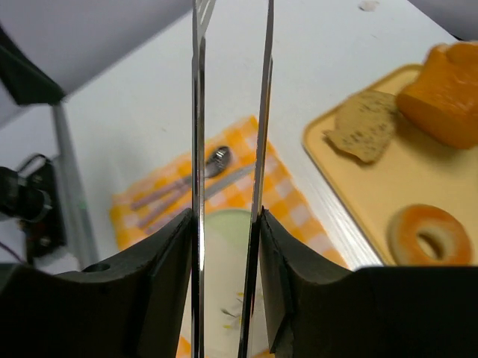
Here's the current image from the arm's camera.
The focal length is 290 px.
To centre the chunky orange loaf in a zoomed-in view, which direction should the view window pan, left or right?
Right

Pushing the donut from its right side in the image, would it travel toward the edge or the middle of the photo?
The middle

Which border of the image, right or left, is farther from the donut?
Left

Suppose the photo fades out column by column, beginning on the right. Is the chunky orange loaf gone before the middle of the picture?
Yes

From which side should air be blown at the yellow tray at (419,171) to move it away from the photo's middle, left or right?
Left

